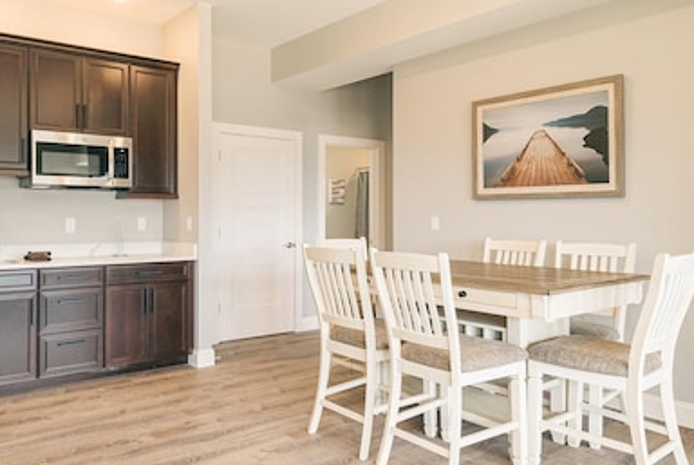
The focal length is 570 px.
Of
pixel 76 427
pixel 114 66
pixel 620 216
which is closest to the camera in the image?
pixel 76 427

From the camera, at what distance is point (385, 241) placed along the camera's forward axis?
6.36m

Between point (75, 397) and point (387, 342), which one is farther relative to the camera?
point (75, 397)

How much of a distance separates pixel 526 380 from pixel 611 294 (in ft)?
1.87

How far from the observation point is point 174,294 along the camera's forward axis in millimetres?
4289

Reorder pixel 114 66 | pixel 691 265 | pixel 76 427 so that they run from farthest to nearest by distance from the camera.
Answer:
pixel 114 66 > pixel 76 427 > pixel 691 265

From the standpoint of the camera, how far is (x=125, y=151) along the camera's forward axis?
168 inches

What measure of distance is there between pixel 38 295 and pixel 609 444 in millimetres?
3374

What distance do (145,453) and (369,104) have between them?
14.9 feet

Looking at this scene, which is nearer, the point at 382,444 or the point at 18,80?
the point at 382,444

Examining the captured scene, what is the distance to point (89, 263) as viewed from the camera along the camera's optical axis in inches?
150

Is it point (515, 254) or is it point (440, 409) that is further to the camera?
point (515, 254)

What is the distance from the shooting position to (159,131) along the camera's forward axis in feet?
14.7

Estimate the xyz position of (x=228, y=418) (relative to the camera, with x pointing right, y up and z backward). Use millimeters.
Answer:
(-688, -1070, -3225)

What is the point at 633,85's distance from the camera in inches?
139

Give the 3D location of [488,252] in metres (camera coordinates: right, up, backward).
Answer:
(0.93, -0.13, -3.92)

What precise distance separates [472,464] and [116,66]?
3.66 metres

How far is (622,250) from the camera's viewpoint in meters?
3.31

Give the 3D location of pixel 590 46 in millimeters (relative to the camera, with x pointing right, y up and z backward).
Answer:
(1488, 1156, -3720)

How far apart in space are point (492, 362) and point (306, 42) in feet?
11.4

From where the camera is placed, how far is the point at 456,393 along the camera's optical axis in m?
2.46

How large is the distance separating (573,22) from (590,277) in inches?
70.8

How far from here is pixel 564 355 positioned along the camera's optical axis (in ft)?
8.61
